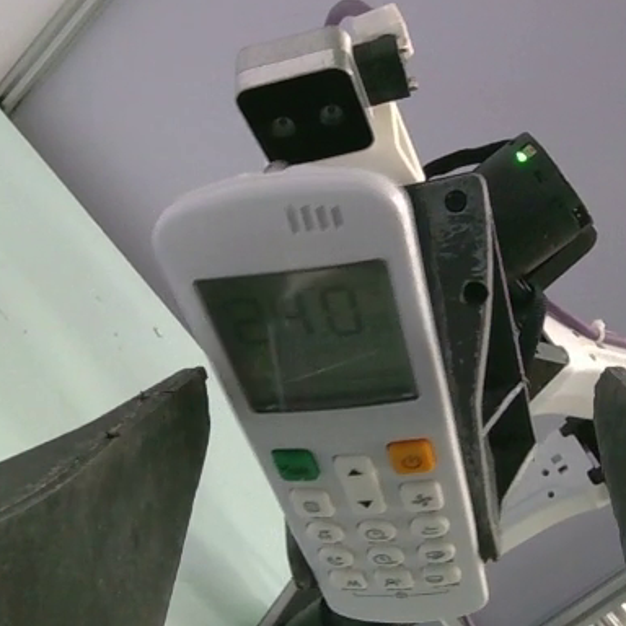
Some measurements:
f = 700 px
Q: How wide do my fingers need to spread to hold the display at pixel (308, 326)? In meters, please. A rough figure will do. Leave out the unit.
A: 0.03
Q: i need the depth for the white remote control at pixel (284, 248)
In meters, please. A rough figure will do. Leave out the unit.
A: 0.12
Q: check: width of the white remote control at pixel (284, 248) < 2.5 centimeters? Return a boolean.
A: False
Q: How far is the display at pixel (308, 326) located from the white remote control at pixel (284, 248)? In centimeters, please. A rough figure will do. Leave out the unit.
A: 2
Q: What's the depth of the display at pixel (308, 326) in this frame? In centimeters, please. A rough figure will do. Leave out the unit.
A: 13
